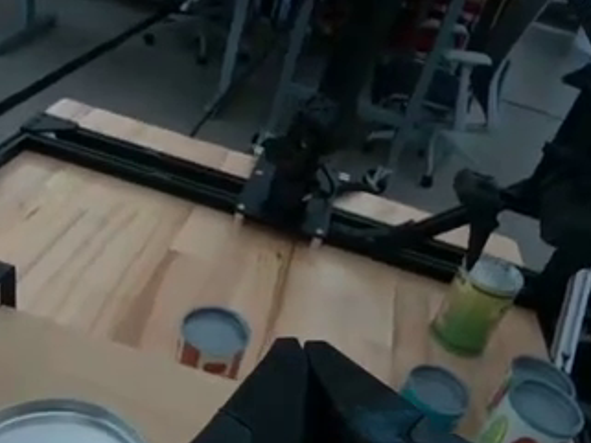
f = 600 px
Prompt: The spot at [380, 32] and the spot at [512, 118]: which is further from the camera?
Response: the spot at [512, 118]

Prompt: How much further from the lens than the spot at [161, 247] is the spot at [400, 256] in centimetres?
Response: about 10.9 cm

Prompt: Quick check: how far is the spot at [400, 256] from the spot at [251, 13] in centimetres?
Response: about 324.3 cm

Prompt: Can you measure the spot at [380, 32] to the spot at [220, 335] in centimetres?
Response: about 37.2 cm

Prompt: From the camera, how far is the spot at [251, 13] in centimetres?
Response: about 374.7 cm

Prompt: So how far away from us is the spot at [220, 335] in this picture in centimetres?
Response: about 52.6 cm

Prompt: How much distance separates the camera from the spot at [486, 32] in centimetres?
Response: about 284.3 cm

